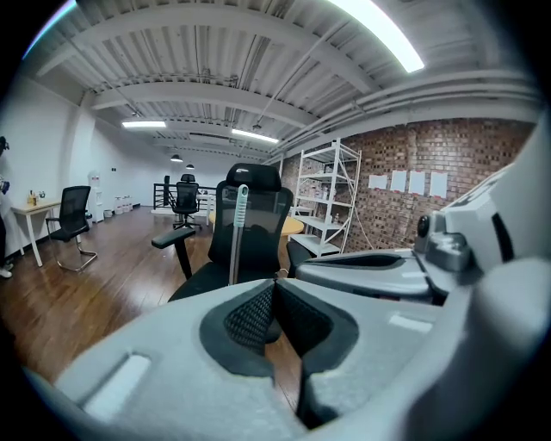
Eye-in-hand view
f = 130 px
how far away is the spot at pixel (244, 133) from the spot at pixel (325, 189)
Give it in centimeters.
It's about 225.6cm.
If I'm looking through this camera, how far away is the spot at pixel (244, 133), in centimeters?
About 270.5cm.
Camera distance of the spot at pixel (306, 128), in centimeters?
Depth: 251.9cm.
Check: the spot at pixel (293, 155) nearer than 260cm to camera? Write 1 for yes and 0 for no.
0
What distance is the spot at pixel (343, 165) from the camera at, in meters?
I'd say 2.166m.
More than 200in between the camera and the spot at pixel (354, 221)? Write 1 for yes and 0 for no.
0
